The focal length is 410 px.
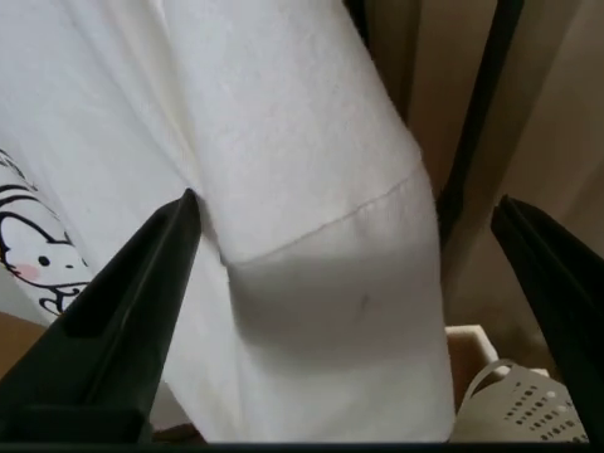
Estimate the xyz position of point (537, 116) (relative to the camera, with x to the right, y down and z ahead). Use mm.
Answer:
(348, -162, 578)

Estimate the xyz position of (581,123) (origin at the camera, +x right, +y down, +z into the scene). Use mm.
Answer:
(395, -145, 549)

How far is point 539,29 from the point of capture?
0.495 m

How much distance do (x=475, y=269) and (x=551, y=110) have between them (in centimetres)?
46.7

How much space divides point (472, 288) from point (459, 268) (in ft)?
0.299

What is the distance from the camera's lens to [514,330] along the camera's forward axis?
1.009 metres

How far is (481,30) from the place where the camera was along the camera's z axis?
0.574 m

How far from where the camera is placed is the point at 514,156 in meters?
0.650

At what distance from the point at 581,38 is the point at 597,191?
24.9 cm

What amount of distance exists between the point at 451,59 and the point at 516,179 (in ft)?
0.766

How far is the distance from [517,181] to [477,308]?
0.484 meters

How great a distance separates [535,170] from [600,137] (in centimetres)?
11.6

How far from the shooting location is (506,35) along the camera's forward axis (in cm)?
30.4

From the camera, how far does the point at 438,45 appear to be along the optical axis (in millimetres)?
631

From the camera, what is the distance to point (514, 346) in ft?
3.474

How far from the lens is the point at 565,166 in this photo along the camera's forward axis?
24.26 inches

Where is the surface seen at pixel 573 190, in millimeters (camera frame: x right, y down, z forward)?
(443, -58, 637)

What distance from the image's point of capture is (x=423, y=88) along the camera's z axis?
705 mm
